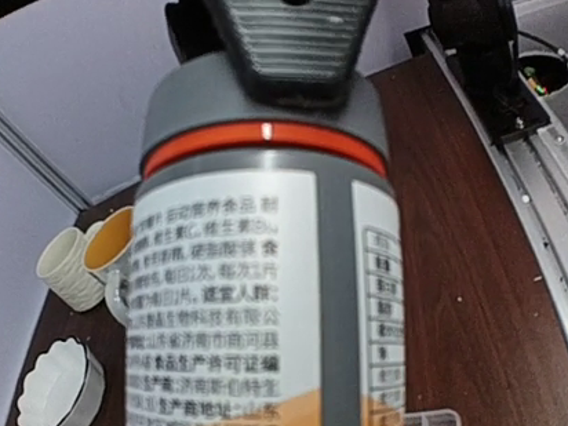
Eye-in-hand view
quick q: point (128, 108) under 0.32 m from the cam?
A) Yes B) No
B
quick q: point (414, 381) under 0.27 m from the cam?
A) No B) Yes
A
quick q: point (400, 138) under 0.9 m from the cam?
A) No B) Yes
B
